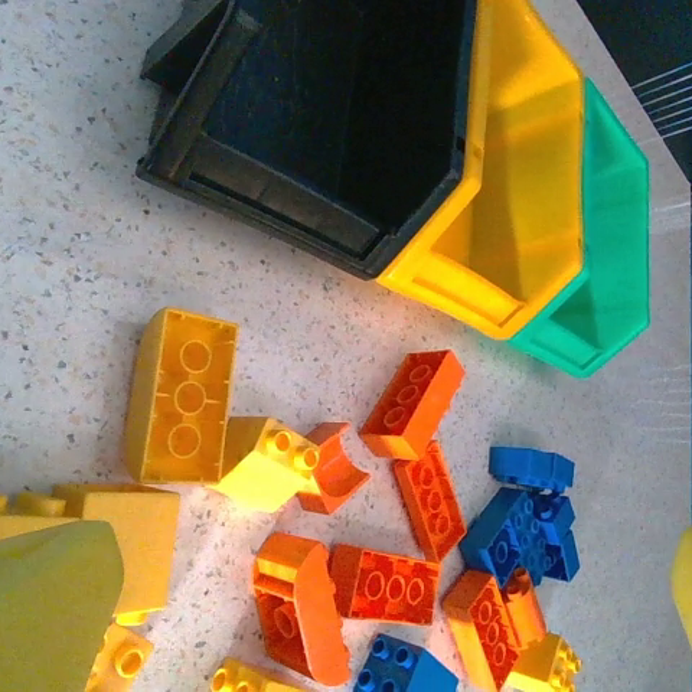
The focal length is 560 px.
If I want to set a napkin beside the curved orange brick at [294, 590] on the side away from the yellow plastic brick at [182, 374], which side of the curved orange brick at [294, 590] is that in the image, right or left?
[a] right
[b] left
a
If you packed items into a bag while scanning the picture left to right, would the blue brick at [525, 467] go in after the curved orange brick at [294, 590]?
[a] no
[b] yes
b
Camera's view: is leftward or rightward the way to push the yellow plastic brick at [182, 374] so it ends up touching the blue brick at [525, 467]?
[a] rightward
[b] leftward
a
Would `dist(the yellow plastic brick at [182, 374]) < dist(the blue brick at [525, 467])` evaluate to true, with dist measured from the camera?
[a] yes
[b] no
a
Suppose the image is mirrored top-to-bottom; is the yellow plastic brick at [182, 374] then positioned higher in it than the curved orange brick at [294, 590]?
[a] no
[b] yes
a
